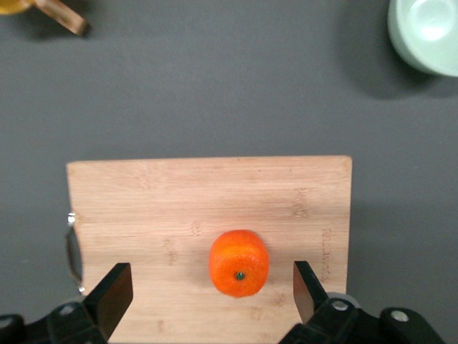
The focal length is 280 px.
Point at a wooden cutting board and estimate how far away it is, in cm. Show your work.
Location: (150, 214)
Edges: (82, 253), (347, 248)
Span in the image = √((347 - 82)² + (253 - 248)²) = 265 px
Physical span ≈ 32.5 cm
Depth = focal length · physical span / span in the image = 280 · 32.5 / 265 = 34.3 cm
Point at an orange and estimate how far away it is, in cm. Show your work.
Location: (239, 254)
Edges: (239, 230), (239, 297)
Span in the image = 297 - 230 = 67 px
Physical span ≈ 7.0 cm
Depth = focal length · physical span / span in the image = 280 · 7.0 / 67 = 29.3 cm
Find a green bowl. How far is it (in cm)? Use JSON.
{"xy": [422, 25], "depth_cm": 29.0}
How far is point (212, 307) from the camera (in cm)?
35.0
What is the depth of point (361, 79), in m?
0.31
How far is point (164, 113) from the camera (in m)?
0.32
